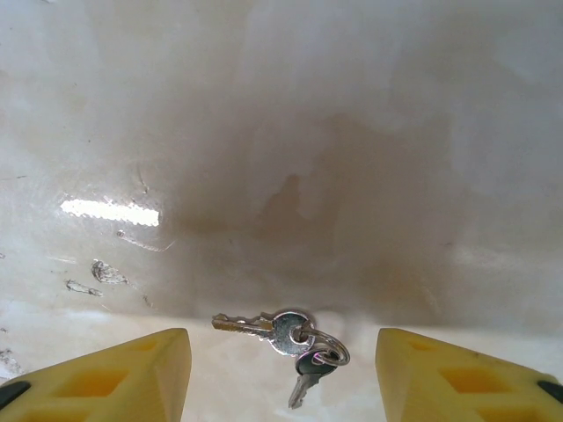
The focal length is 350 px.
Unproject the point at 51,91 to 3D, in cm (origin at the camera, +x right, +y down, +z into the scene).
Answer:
(-5.3, -2.8, 7.9)

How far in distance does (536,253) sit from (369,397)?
0.07m

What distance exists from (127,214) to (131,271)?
17 millimetres

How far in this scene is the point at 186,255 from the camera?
0.311 ft

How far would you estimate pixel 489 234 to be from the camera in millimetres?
89

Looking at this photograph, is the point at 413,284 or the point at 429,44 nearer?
the point at 429,44

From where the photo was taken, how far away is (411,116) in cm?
7.8

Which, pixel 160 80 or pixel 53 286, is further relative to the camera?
pixel 53 286

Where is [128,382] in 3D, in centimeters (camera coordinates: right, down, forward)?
(-2.9, 3.2, 6.5)

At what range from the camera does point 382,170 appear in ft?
0.27

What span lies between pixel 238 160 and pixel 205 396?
8.2cm

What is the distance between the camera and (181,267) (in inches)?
3.79

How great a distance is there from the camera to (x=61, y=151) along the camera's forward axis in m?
0.09

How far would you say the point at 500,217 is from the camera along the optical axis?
87mm

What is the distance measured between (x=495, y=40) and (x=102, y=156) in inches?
3.64

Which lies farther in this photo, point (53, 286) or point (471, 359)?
point (53, 286)

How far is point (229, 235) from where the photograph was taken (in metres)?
0.09

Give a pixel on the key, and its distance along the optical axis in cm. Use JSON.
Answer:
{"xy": [281, 331], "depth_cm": 10.3}
